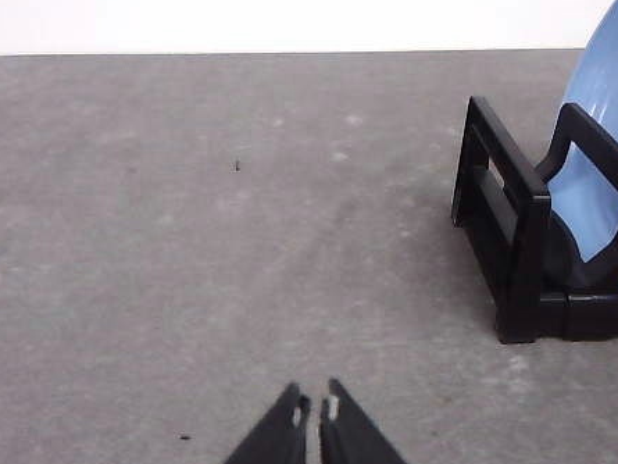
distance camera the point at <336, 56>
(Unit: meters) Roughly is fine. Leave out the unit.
0.69
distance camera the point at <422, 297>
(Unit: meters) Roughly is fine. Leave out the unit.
0.33
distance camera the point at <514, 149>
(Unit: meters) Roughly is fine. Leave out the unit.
0.30
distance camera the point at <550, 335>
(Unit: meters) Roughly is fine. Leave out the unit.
0.30
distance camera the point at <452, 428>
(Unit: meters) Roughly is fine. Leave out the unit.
0.26
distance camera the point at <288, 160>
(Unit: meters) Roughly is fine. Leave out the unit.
0.47
